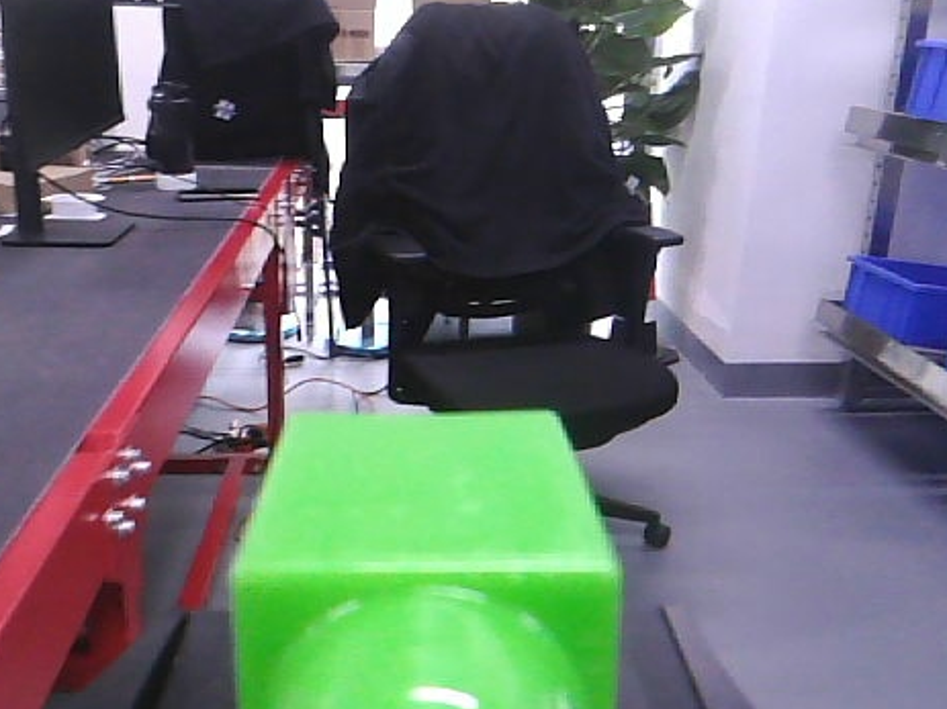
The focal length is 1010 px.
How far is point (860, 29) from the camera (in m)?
2.693
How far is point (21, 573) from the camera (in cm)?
69.7
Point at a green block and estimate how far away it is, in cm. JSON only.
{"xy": [426, 573], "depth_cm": 8.6}
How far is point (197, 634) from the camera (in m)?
0.108
